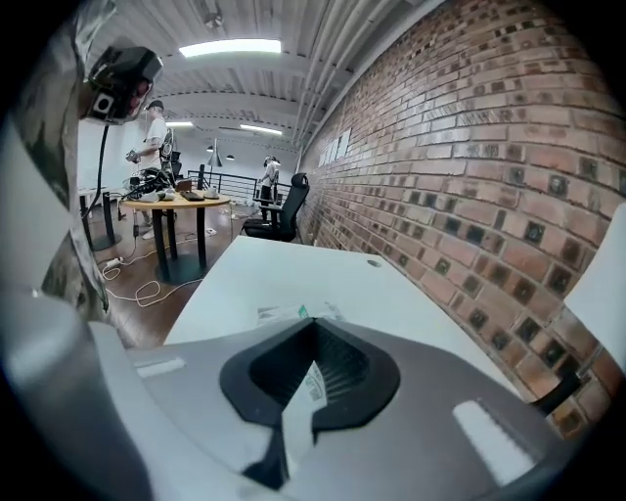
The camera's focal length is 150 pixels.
[request] Say the depth of the surface at [254, 171]. Report lengths in m. Reply in plain English.
[reply] I'd estimate 3.86 m.
[request] How far off is the surface at [439, 150] from whoever took this picture? Report lengths in m. Reply in plain English.
[reply] I'd say 0.32 m.
[request] Does the gap between the lens and the surface at [257, 150] exceed 2 m?
[reply] Yes.
[request] How much more distant than the surface at [201, 312] is the surface at [219, 225]? Report lengths in m. Reply in plain English.
[reply] It's 2.04 m deeper.
[request] is the surface at [184, 214] more distant from the lens than the surface at [362, 222]
[reply] Yes.
